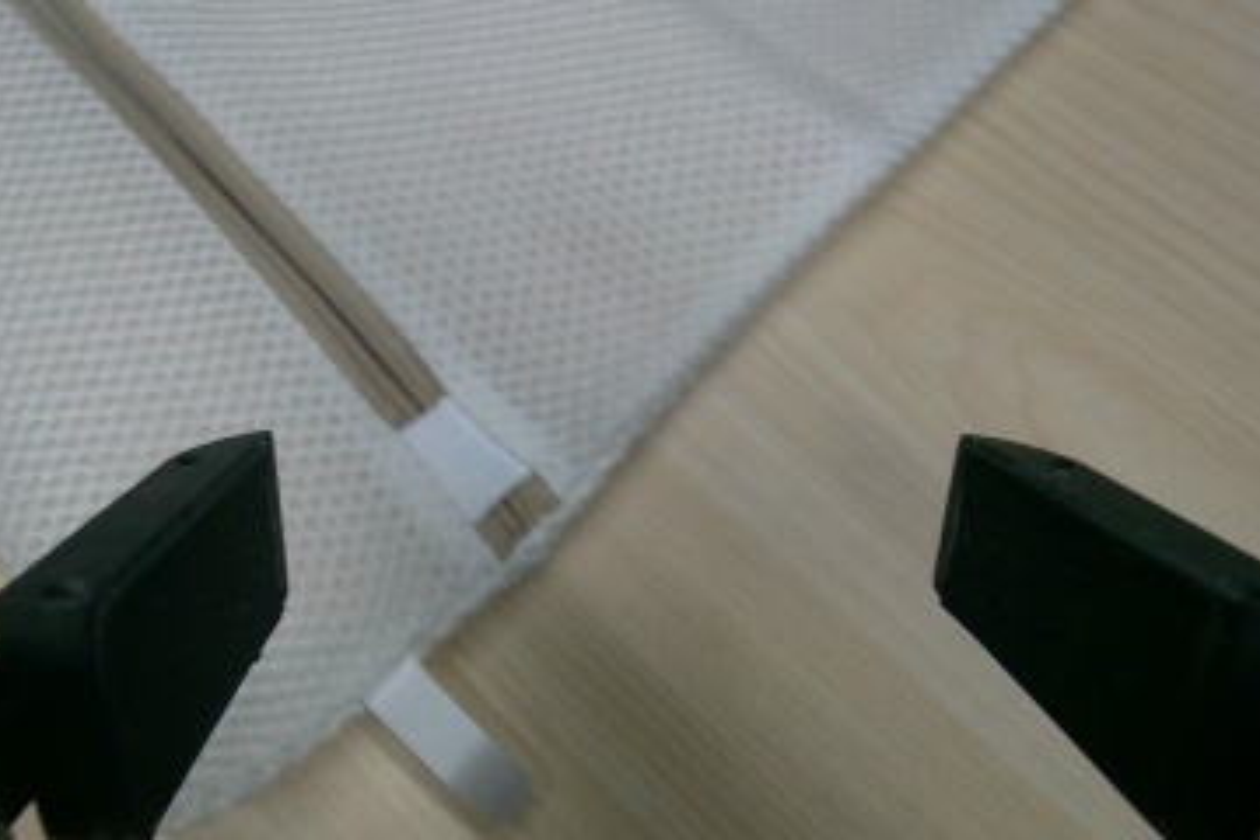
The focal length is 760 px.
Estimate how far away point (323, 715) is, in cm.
13.6
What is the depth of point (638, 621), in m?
0.141
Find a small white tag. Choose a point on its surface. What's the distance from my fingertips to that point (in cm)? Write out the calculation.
Where the fingertips would meet: at (605, 463), depth ~ 11.2 cm
Small white tag: at (449, 764), depth ~ 13.4 cm
Forward = object depth - fingertip depth = 13.4 - 11.2 = 2.2 cm
Right of the fingertips ~ -2.6 cm
Down from the fingertips ~ 5.4 cm
Total distance = sqrt(forward**2 + right**2 + down**2) = sqrt(2.2**2 + (-2.6)**2 + 5.4**2) = 6.4 cm
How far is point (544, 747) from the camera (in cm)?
13.5
